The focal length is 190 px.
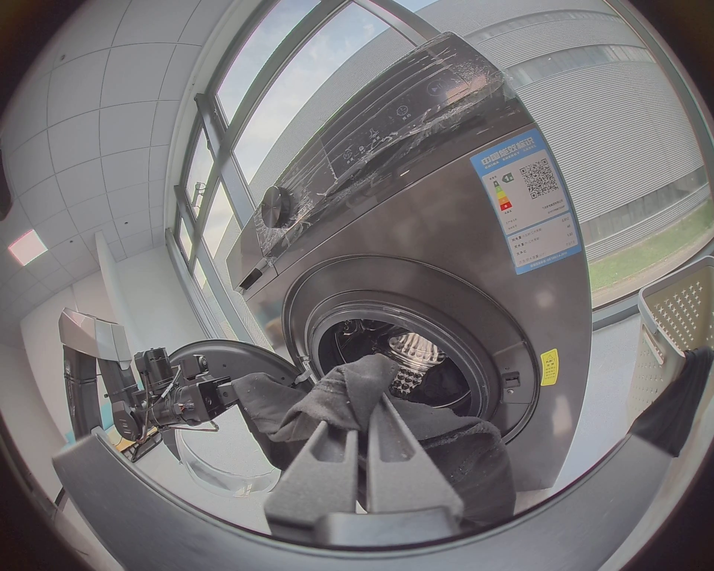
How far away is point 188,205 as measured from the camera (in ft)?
6.576

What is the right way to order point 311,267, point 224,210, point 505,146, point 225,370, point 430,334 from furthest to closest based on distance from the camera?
point 224,210 → point 225,370 → point 311,267 → point 430,334 → point 505,146

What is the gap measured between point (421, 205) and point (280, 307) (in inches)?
11.91

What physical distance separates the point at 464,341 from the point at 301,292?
252mm

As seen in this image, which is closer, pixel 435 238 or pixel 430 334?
pixel 435 238

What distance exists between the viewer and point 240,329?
2.199 m

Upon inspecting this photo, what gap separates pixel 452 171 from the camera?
0.136 meters

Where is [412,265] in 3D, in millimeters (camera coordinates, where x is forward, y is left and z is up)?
(193, -57, 20)

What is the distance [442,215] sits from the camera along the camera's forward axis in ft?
0.509

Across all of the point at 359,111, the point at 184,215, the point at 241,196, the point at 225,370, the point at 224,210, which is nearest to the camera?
the point at 359,111

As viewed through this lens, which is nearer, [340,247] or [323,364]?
[340,247]

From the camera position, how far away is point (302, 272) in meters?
0.280

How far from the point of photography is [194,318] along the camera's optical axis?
258.1 centimetres

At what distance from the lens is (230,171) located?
4.016ft

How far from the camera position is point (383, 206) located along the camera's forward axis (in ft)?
0.586

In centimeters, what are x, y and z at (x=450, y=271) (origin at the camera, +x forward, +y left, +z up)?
(17.1, -8.7, 1.3)

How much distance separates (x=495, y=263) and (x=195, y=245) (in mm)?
3137

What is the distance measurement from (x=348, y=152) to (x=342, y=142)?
1.7 centimetres

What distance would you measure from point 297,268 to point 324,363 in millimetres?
216

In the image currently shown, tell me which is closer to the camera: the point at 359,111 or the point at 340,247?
the point at 359,111

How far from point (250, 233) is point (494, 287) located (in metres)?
0.370

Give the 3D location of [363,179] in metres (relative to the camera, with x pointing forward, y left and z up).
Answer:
(0.173, -0.006, 0.102)

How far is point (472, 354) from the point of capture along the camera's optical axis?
7.76 inches
